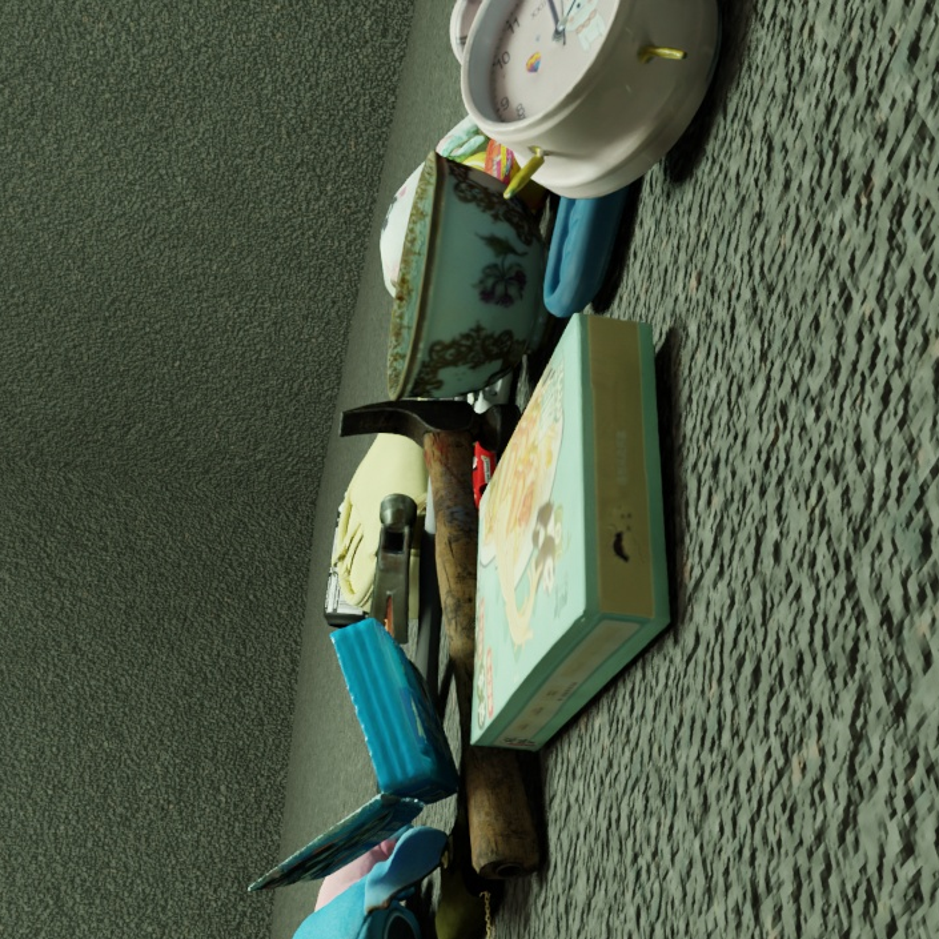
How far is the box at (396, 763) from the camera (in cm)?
74.0
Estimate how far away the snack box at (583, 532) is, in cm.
58.3
